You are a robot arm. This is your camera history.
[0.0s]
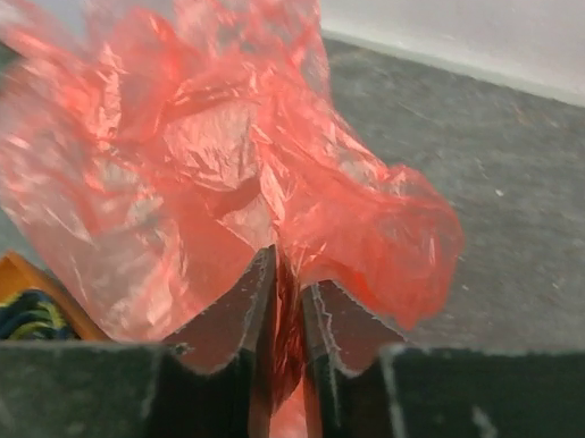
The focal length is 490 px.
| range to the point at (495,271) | 39 cm. |
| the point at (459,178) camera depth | 44 cm. |
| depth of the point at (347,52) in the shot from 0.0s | 60 cm. |
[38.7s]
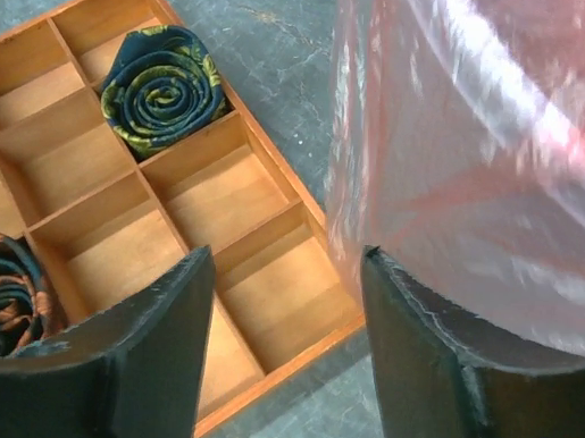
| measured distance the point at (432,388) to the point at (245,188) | 31 cm. |
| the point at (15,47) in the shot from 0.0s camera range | 21 cm. |
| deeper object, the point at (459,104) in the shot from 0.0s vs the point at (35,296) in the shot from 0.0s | The point at (459,104) in the shot from 0.0s. |
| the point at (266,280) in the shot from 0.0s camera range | 11 cm. |
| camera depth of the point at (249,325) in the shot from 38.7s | 34 cm. |
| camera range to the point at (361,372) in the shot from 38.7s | 33 cm. |
